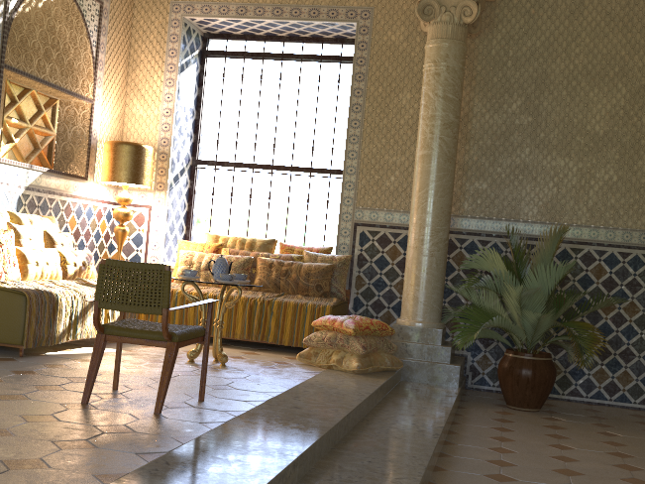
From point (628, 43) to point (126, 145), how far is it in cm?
740

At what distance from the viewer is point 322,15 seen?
1355 cm

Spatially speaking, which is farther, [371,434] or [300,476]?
[371,434]

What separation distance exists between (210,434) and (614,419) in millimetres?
6827

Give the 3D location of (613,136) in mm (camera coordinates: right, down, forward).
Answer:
(4165, -1506, 12596)

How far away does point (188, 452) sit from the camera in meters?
5.83

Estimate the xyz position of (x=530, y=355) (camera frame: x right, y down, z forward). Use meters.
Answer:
(2.67, 1.46, 11.23)

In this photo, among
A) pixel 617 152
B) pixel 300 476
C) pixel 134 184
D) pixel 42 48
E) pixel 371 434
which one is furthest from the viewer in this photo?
pixel 134 184

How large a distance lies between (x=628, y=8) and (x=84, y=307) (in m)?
8.58

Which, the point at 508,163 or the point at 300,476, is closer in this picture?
the point at 300,476

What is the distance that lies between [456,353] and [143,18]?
7.24 meters

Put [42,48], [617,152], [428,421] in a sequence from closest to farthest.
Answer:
[428,421]
[42,48]
[617,152]

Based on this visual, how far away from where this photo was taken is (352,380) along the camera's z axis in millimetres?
10080

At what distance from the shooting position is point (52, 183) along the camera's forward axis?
12154mm

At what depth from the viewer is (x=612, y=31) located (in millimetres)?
12641

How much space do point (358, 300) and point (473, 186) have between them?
7.88 ft

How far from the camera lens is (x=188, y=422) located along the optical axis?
6829 mm

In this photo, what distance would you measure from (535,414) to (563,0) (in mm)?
5970

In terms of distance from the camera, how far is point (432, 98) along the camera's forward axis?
12239 mm

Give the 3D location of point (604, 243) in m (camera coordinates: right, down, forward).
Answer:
(4.04, 0.02, 12.56)

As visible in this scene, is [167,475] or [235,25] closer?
[167,475]

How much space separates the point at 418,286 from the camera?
12178 millimetres

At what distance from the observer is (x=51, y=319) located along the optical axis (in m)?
9.77
